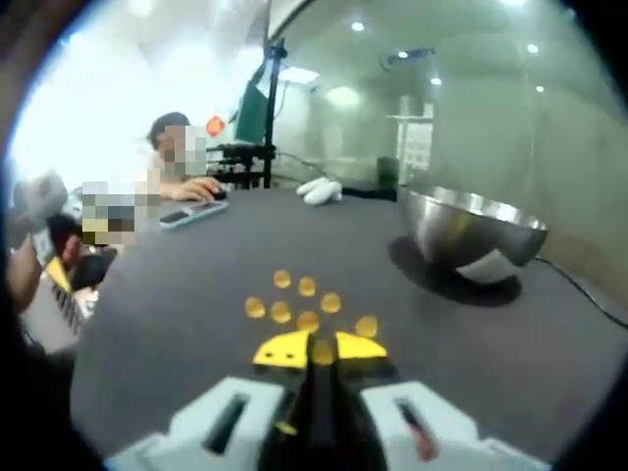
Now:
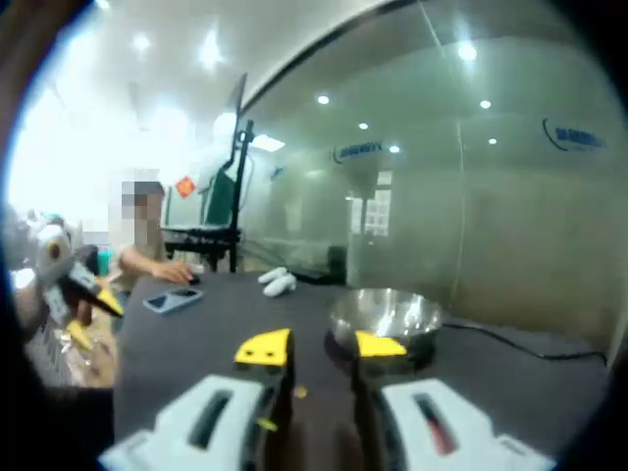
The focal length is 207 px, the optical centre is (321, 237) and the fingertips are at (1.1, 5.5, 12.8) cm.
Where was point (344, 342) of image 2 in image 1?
[424, 247]
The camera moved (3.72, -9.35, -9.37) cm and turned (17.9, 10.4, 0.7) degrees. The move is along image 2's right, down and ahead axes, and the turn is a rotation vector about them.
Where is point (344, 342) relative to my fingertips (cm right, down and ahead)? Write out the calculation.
Same point in image 1: (424, 247)
Lens distortion: too large to triangulate
Estimated depth ~ 27.3 cm
Right of the camera ~ 3.4 cm
Down from the camera ~ 15.4 cm
From the fingertips = (right, down, depth) - fingertips = (3.4, 15.4, 27.3) - (1.1, 5.5, 12.8) = (2.3, 9.9, 14.5) cm
Would closing now pinch that exact spot? no
